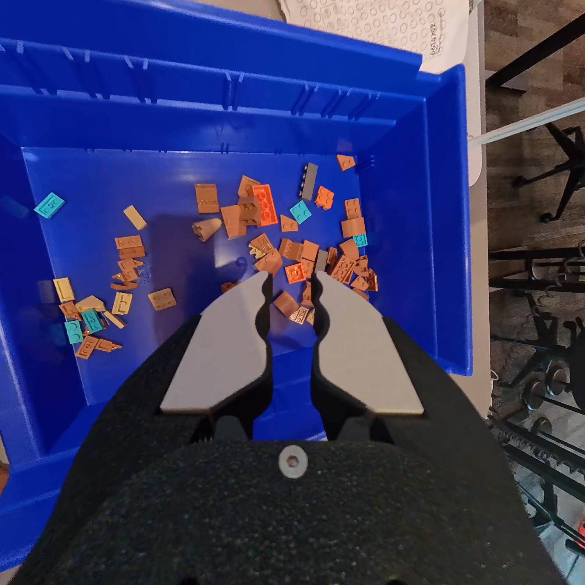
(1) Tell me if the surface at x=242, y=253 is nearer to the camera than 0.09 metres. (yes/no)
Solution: No
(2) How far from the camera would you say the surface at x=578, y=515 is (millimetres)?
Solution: 2158
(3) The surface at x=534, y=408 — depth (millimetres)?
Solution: 1852
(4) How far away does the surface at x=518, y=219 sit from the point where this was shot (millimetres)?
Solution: 1671
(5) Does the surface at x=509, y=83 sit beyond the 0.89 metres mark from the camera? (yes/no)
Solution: Yes
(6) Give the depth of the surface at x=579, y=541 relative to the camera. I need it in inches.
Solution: 63.9
